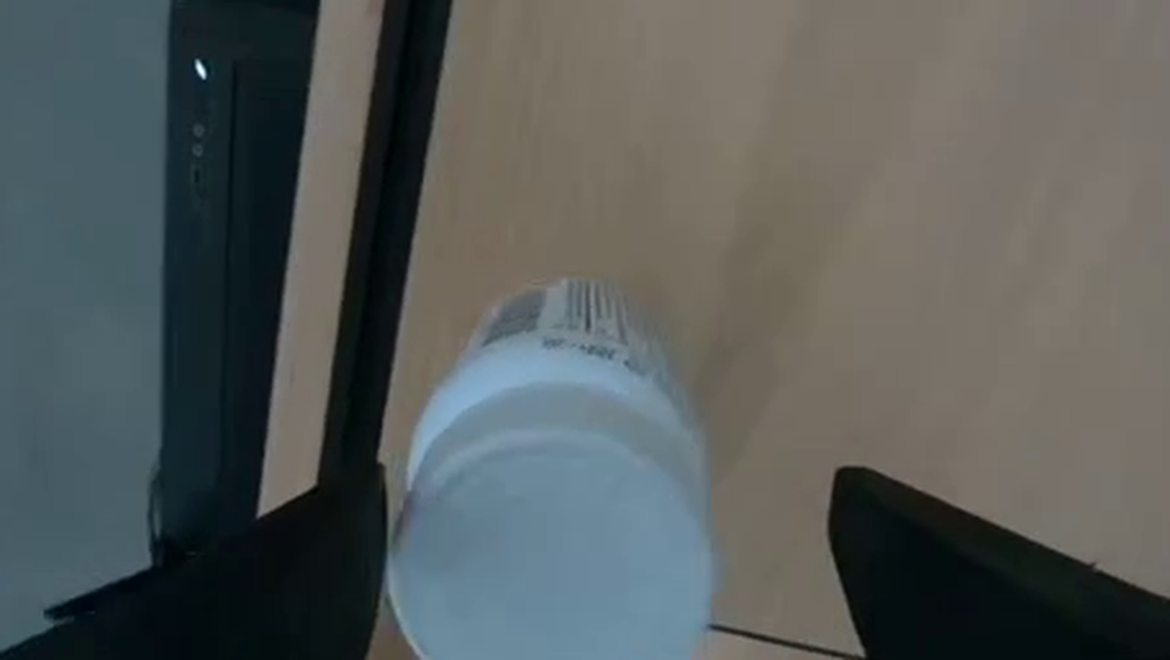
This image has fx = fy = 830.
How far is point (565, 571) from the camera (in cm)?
10.6
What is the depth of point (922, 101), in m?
0.175
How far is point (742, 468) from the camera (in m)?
0.199
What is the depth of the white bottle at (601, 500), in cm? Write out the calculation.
Real size ≈ 4.0 cm
Edges: (404, 500), (709, 500)
Size in the image = 709 − 404 = 305 px
Depth = focal length × real size ÷ size in the image = 830 × 4.0 ÷ 305 = 10.9 cm
